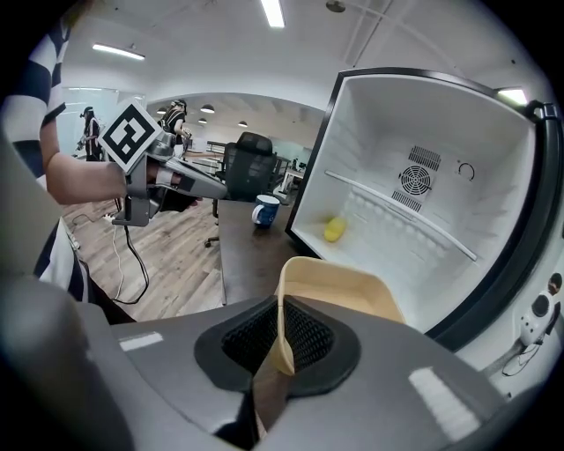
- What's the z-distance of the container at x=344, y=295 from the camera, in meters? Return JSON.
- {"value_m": 0.155}
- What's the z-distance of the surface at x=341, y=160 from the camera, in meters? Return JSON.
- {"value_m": 0.327}
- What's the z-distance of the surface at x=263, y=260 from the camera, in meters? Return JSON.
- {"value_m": 0.314}
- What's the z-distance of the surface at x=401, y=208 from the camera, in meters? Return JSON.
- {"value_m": 0.193}
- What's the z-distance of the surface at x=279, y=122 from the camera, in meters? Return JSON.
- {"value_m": 3.497}
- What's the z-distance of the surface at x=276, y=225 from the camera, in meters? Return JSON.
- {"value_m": 0.485}
